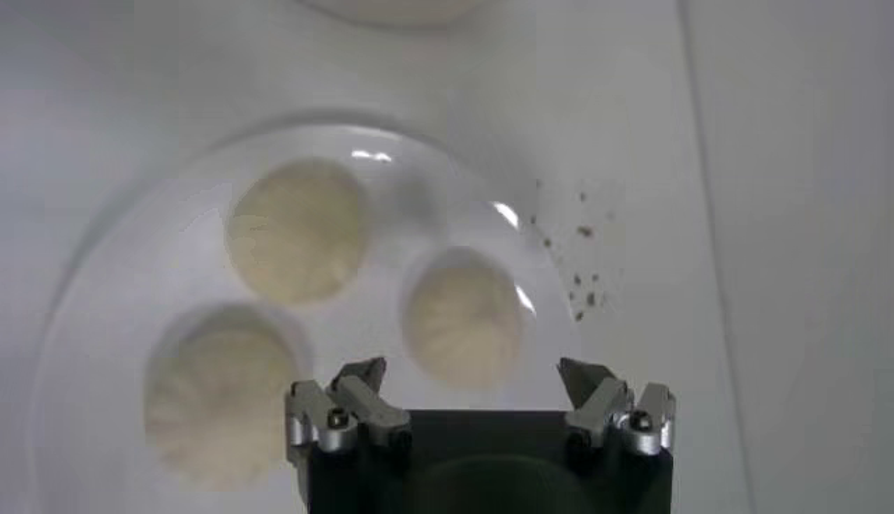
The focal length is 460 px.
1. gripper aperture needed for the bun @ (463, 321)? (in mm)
Approximately 84 mm.
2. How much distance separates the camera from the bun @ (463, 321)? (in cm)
Approximately 31.6 cm.
